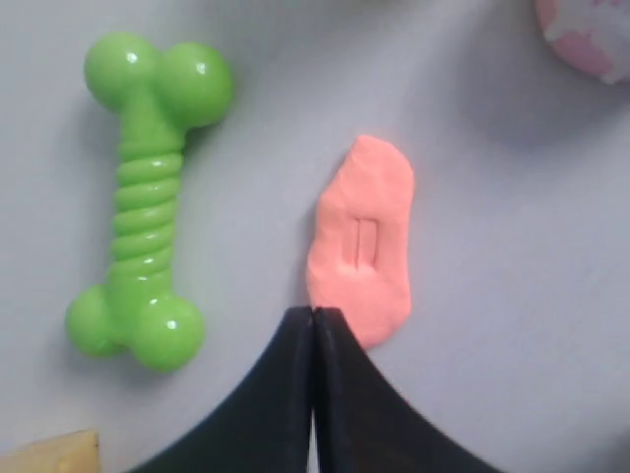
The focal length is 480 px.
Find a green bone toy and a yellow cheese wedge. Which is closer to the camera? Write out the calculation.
Green bone toy: at (169, 93), depth ≈ 17.9 cm
Yellow cheese wedge: at (73, 452), depth ≈ 21.6 cm
Compare the depths: 17.9 < 21.6
Answer: green bone toy
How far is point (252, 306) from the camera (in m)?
0.213
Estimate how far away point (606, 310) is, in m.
0.187
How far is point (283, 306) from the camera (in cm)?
21.0
